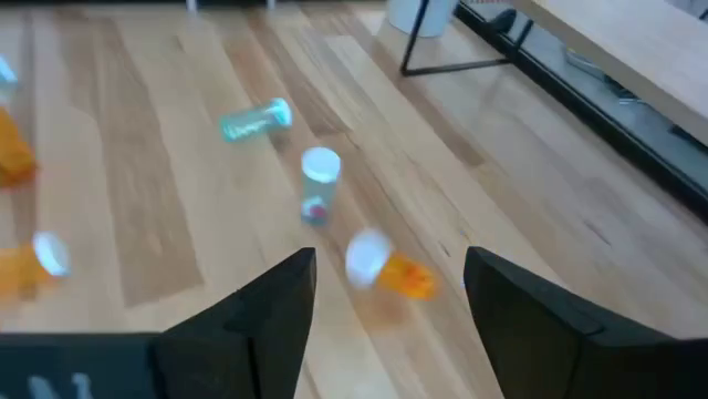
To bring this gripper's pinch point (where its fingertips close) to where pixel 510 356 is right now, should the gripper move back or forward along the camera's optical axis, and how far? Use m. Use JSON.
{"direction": "back", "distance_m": 0.029}

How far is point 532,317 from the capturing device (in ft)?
0.232

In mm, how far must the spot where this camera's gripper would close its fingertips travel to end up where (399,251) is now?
183

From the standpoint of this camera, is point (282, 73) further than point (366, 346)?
Yes

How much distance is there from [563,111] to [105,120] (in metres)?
0.536

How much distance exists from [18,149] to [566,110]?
1.932ft

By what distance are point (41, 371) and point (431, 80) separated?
0.485 meters

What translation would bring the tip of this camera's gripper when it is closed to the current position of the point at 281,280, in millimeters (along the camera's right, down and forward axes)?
(-28, -1, -30)

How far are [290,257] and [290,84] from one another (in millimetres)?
345

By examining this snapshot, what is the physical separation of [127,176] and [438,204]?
26.4 cm

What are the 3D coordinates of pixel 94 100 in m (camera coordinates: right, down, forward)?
(-0.245, -0.094, 0.328)

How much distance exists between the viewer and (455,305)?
268 mm

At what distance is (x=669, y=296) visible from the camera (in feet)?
1.031

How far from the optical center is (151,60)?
38.2cm

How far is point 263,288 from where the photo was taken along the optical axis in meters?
0.075

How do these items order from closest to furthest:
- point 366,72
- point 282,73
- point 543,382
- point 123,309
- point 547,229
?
point 543,382 → point 123,309 → point 547,229 → point 282,73 → point 366,72

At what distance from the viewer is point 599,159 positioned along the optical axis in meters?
0.429

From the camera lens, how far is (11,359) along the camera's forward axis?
3.4 cm

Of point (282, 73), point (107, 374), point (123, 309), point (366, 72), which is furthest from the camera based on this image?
point (366, 72)

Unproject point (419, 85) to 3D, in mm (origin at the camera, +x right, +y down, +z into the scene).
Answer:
(78, -147, 455)

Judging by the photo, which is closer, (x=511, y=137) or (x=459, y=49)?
(x=511, y=137)

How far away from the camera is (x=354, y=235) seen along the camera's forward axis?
0.290 metres

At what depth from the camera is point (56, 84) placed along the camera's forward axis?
33.2 centimetres

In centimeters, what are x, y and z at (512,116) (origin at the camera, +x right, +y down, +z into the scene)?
(19.5, -10.7, 45.0)

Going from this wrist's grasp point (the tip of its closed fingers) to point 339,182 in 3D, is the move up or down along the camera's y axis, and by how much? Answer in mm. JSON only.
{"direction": "up", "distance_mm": 36}

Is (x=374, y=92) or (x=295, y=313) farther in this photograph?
(x=374, y=92)

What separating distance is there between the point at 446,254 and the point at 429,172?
94 millimetres
